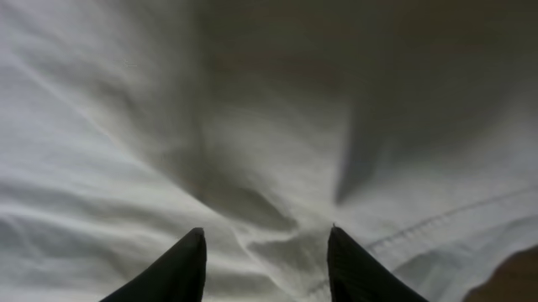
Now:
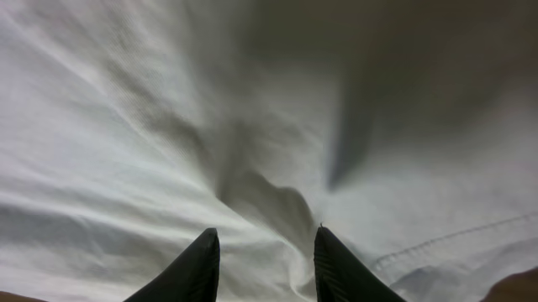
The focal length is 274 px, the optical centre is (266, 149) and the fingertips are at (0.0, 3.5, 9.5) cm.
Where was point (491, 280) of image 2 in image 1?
[493, 260]
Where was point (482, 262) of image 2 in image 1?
[485, 240]
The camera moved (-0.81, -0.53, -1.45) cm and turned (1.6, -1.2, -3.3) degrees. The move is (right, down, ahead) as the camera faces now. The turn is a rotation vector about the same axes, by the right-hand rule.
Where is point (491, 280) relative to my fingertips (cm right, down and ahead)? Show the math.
In image 1: (493, 260)
Lens distortion: small
With the camera's turn undone = (493, 260) rotated by (-1.6, 1.2, 3.3) degrees = (499, 285)
Parallax in x = 499 − 491 = 8 px, too small to triangulate
Estimated depth ≈ 14.7 cm
Right of the camera = (x − centre x) × depth ÷ focal length = (491 − 266) × 14.7 ÷ 274 = 12.1 cm
Down from the camera = (y − centre y) × depth ÷ focal length = (280 − 149) × 14.7 ÷ 274 = 7.0 cm
Offset = (right, down, depth) − fingertips = (12.1, 7.0, 14.7) − (0.0, 3.5, 9.5) = (12.1, 3.5, 5.2) cm
Between the fingers? no
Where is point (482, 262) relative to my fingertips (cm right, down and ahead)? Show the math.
In image 1: (485, 240)
Lens distortion: small
With the camera's turn undone = (485, 240) rotated by (-1.6, 1.2, 3.3) degrees = (491, 263)
Parallax in x = 491 − 482 = 9 px, too small to triangulate
Estimated depth ≈ 13.7 cm
Right of the camera ≈ 11.0 cm
Down from the camera ≈ 5.7 cm
Offset = (right, down, depth) − fingertips = (11.0, 5.7, 13.7) − (0.0, 3.5, 9.5) = (11.0, 2.2, 4.2) cm
Between the fingers? no
